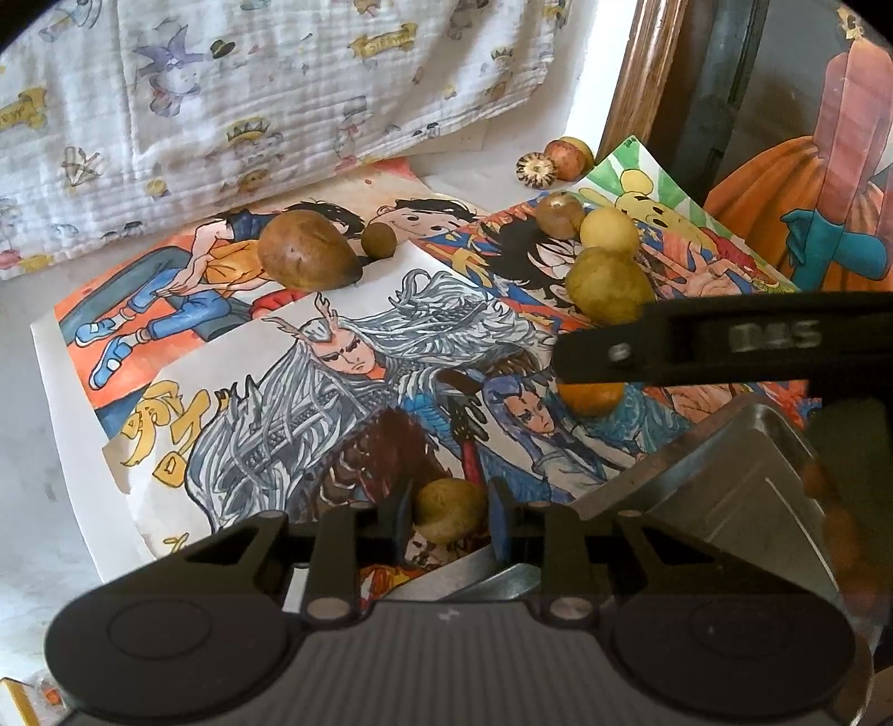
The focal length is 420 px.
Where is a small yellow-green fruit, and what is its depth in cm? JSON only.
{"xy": [450, 506], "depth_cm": 14.0}
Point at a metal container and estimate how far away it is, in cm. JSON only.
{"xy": [726, 486], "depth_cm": 19.3}
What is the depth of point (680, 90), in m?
0.51
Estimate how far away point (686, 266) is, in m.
0.37
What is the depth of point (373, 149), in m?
0.35
